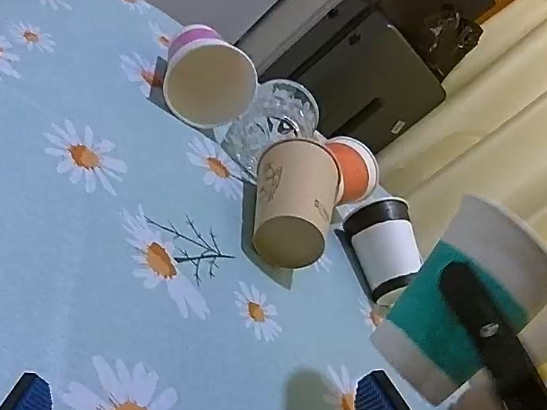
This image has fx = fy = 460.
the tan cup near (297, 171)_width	2.2 in.
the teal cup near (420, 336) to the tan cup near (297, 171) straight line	6.7 in.
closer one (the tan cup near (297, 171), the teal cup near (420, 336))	The teal cup.
